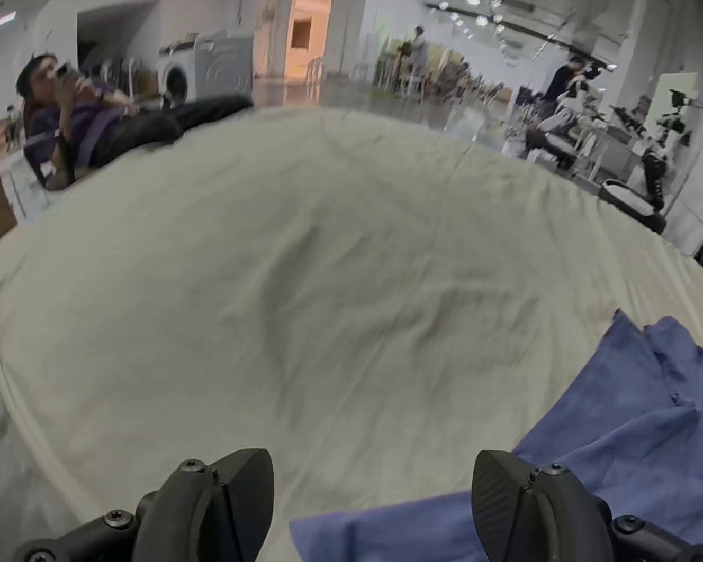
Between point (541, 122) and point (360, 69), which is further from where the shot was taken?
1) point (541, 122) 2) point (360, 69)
2) point (360, 69)
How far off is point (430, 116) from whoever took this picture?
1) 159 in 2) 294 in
1) 159 in
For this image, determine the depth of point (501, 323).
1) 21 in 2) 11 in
2) 11 in
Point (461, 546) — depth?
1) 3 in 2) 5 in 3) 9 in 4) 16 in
2) 5 in
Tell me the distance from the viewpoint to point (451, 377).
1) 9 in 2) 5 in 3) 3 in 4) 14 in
1) 9 in
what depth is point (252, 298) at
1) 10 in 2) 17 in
1) 10 in
